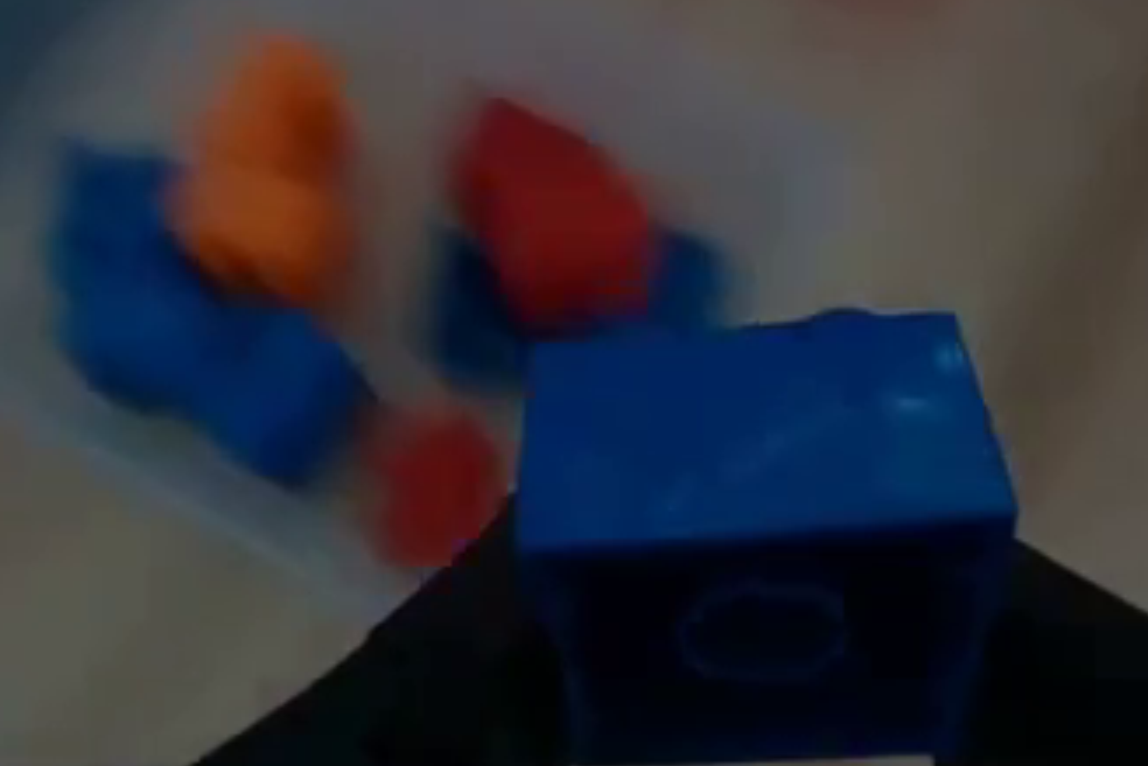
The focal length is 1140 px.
nearest to cam (the small blue cube @ (761,491)|the red block @ (558,218)) ... The small blue cube.
the small blue cube @ (761,491) → the red block @ (558,218) length ... 17 cm.
the small blue cube @ (761,491)_width ... 3 cm.
